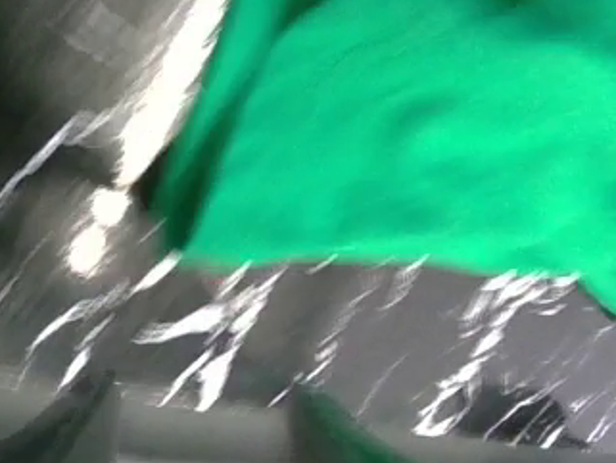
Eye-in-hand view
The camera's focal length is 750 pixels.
1. What is the separation between the fingertips and the green cloth at 519,45, in mm? Number only.
94
